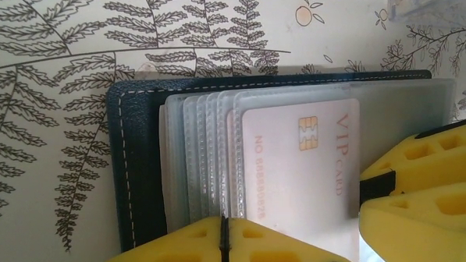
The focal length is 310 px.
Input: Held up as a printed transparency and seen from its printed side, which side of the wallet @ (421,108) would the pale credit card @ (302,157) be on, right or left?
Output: Left
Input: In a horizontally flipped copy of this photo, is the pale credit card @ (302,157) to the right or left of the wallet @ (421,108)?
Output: Right
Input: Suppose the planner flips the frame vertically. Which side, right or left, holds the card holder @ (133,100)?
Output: Left
